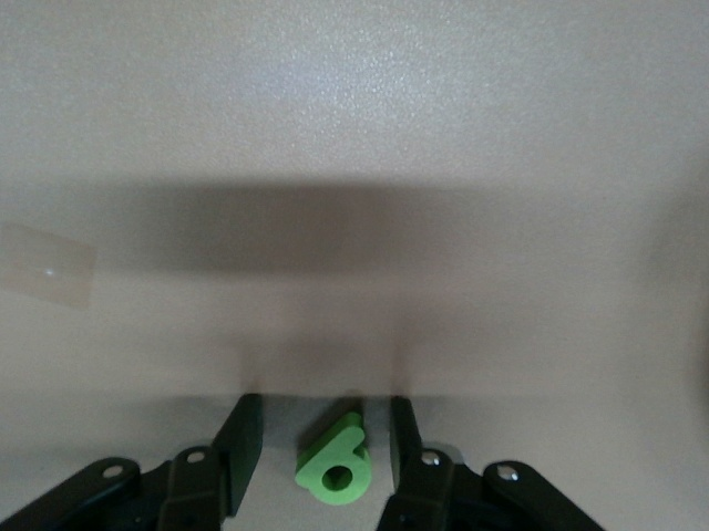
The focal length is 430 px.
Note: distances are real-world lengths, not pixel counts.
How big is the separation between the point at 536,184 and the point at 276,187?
8.2cm

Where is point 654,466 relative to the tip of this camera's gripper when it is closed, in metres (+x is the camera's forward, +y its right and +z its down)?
(0.000, 0.125, 0.017)

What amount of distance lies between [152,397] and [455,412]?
10.9cm

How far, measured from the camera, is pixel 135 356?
14.7 centimetres

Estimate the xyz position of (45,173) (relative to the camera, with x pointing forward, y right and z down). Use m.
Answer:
(0.131, -0.096, -0.029)

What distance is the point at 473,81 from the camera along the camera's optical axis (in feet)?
0.42

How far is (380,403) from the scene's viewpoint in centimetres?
15.4

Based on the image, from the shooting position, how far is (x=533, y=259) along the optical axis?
0.466ft

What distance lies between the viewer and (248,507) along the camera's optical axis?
6.45 inches

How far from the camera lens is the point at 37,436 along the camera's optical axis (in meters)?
0.15

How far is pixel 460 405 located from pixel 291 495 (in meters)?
0.07

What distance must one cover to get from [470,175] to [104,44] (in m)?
0.12

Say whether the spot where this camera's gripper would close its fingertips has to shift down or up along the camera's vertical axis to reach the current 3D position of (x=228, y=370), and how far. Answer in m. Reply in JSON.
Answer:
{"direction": "up", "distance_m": 0.024}

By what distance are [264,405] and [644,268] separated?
14.0 cm

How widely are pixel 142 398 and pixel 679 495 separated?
20.8cm

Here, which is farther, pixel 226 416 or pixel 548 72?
pixel 226 416

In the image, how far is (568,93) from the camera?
0.13 m

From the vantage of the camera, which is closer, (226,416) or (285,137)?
(285,137)

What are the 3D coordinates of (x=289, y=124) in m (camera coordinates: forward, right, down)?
(0.129, -0.020, -0.043)

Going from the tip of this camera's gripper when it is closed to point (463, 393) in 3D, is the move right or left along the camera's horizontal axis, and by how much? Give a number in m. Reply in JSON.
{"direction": "right", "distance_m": 0.049}

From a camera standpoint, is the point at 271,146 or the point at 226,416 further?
the point at 226,416

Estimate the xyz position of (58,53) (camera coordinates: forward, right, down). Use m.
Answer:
(0.123, -0.086, -0.062)

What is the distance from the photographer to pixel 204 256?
0.14 meters

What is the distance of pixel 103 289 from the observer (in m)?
0.14

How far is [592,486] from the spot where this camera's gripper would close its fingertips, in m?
0.11
